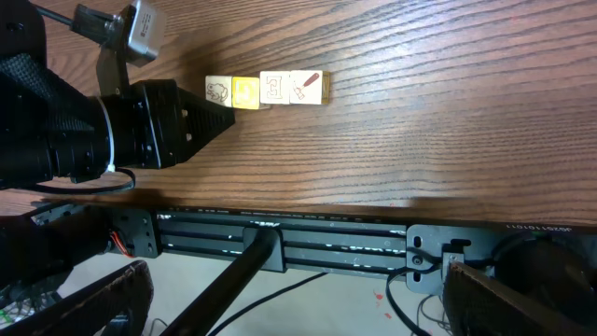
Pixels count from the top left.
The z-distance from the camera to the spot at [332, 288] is 0.348 m.
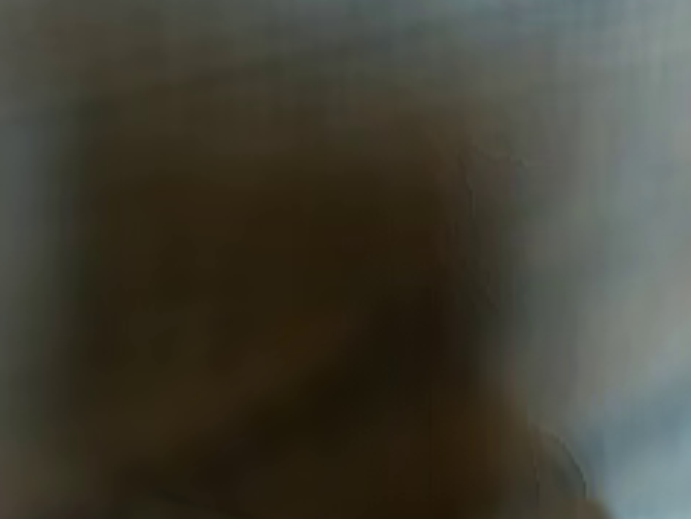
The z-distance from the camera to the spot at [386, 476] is 0.091 m.
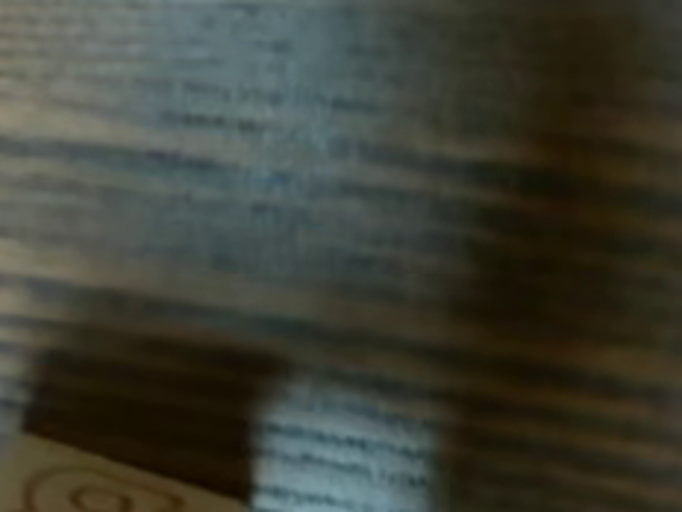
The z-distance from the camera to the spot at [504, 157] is 0.098 m.
